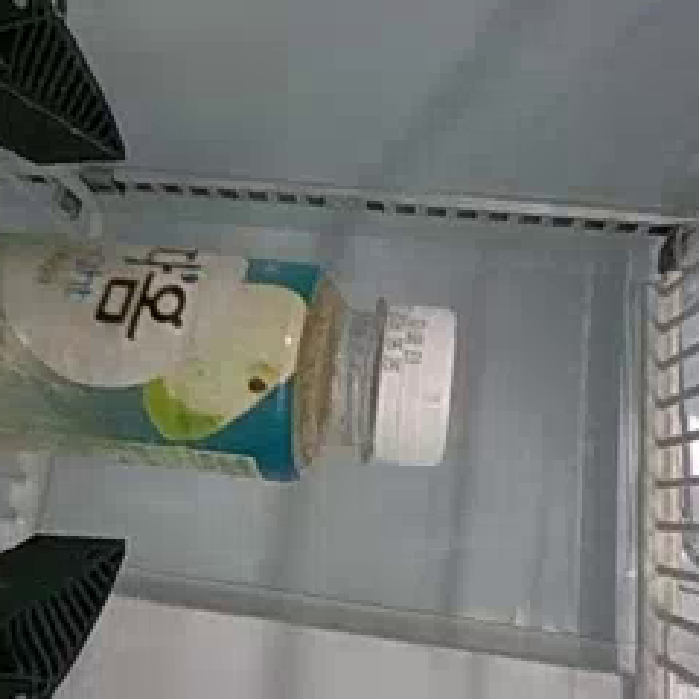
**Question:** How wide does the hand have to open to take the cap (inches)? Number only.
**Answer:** 0.6

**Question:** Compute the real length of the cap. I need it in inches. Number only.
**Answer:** 1.5

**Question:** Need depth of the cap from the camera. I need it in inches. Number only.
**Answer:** 5.7

